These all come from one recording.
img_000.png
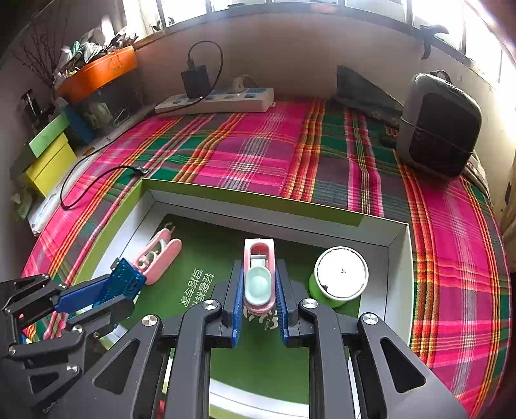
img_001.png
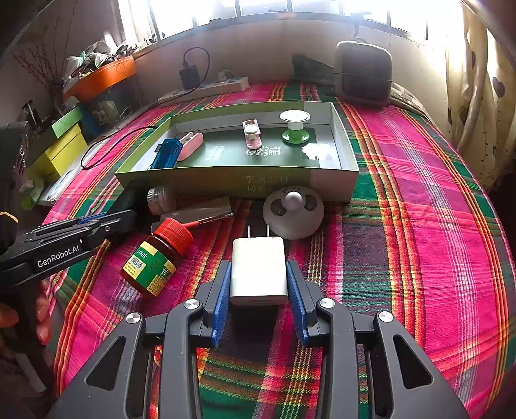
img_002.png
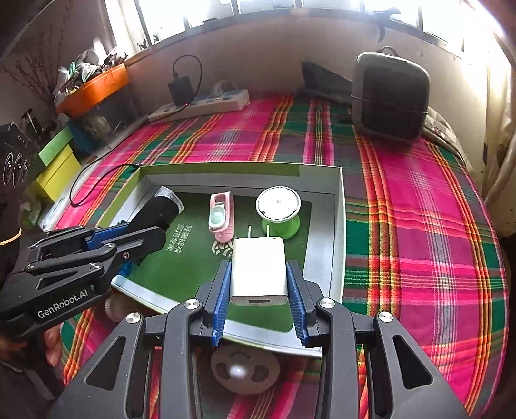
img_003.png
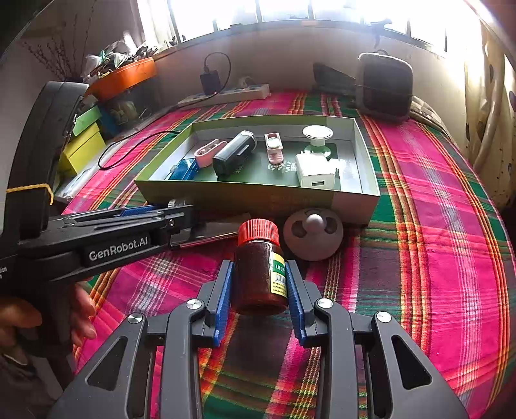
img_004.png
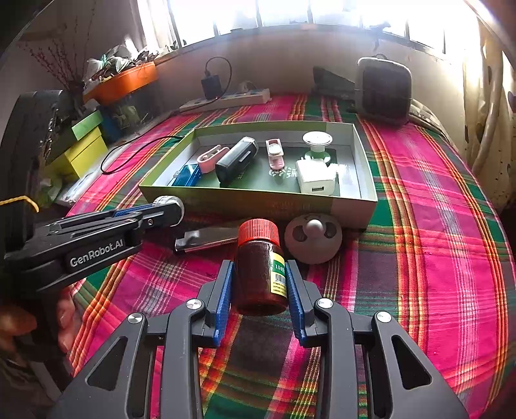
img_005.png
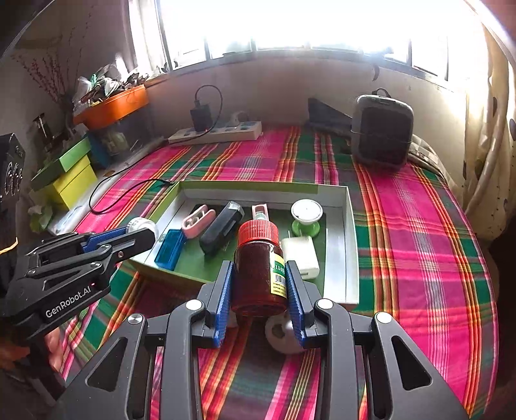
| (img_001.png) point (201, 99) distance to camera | 42.5 centimeters |
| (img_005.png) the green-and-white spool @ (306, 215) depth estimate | 20.5 centimeters |
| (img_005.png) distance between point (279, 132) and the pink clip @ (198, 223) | 34.6 centimeters |
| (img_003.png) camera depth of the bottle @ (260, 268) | 10.2 centimeters |
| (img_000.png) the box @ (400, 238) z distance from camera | 12.0 centimeters |
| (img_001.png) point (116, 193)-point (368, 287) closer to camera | point (368, 287) |
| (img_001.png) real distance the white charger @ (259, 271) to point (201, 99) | 47.4 centimeters |
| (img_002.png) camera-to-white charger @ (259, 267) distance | 11.2 centimeters |
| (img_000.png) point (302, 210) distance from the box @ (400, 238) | 8.0 centimeters |
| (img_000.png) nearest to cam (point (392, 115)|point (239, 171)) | point (239, 171) |
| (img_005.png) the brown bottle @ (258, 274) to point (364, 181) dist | 27.6 centimeters |
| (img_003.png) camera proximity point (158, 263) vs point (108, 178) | point (158, 263) |
